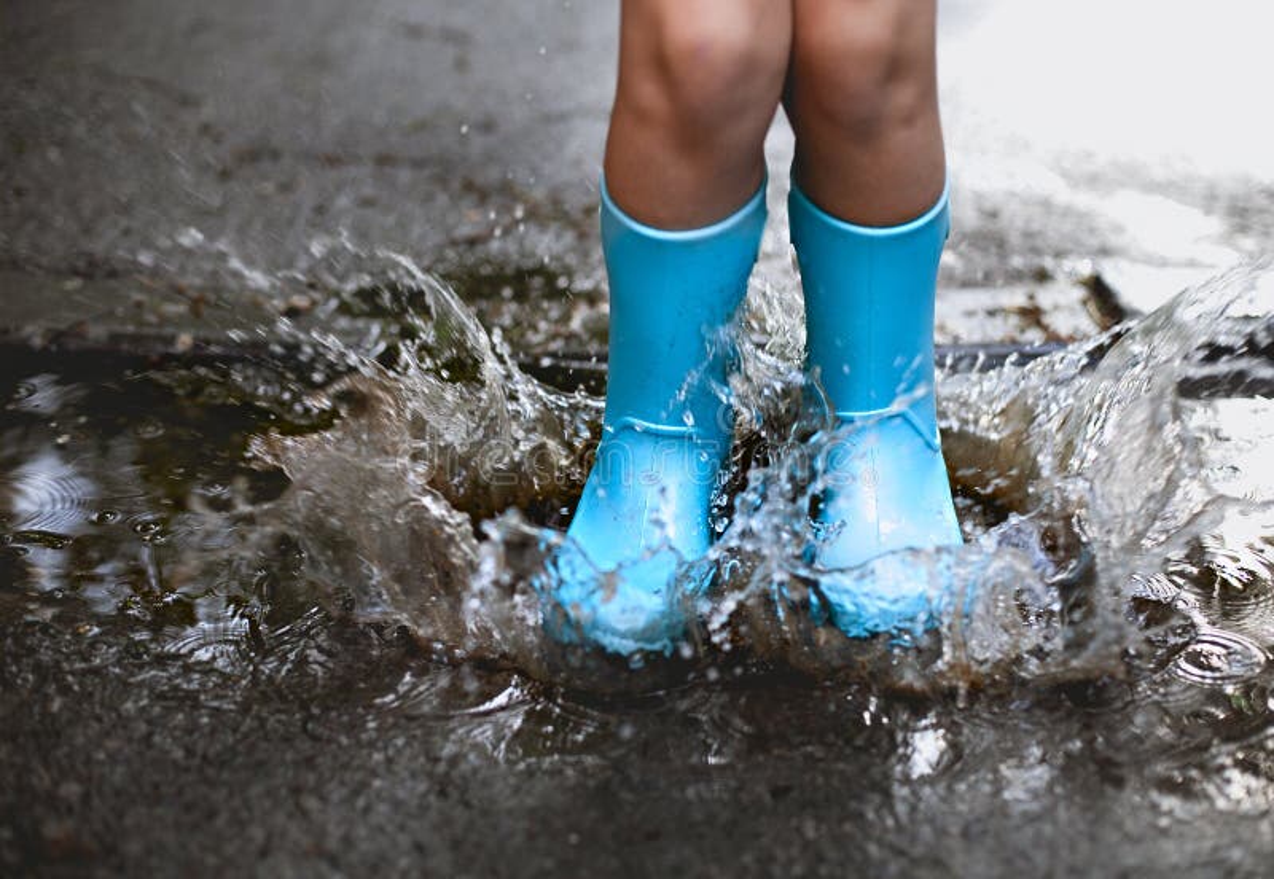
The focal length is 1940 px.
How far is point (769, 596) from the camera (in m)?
1.01
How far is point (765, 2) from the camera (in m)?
0.94
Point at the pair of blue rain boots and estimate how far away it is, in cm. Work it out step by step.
Position in the image: (693, 421)
Edge pixels: (601, 644), (945, 195)
Apparent span = sqrt((945 - 601)^2 + (644 - 195)^2) = 566 px
Actual span ≈ 30.4 cm
Distance from the camera = focal length * actual span / apparent span = 1940 * 30.4 / 566 = 104.2 cm
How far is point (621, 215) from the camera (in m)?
0.99
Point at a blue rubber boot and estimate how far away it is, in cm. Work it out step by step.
Position in the image: (655, 432)
Edge pixels: (613, 652), (693, 231)
Apparent span = sqrt((693 - 613)^2 + (652 - 231)^2) = 429 px
Actual span ≈ 22.7 cm
Distance from the camera = focal length * actual span / apparent span = 1940 * 22.7 / 429 = 102.7 cm
